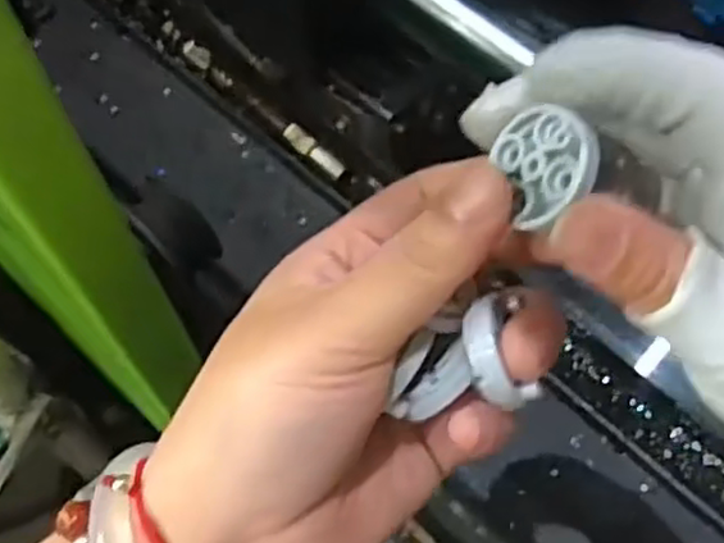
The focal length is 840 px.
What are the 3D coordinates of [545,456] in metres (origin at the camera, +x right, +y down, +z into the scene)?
(0.109, 0.109, 0.481)

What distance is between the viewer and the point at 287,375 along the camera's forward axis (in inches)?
7.76

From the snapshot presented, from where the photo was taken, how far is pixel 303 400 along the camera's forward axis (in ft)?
0.642

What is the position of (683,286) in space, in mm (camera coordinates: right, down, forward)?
(74, 3, 184)

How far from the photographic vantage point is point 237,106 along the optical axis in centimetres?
62.3

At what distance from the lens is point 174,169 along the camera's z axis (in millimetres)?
603

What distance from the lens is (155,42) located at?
66.8 cm

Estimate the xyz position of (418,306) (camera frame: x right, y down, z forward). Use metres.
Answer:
(0.014, 0.008, 0.195)

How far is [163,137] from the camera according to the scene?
621 millimetres

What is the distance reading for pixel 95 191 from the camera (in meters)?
0.246

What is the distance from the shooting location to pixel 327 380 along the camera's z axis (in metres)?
0.195

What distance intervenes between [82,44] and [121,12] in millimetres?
39

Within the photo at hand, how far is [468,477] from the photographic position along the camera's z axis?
1.589 feet
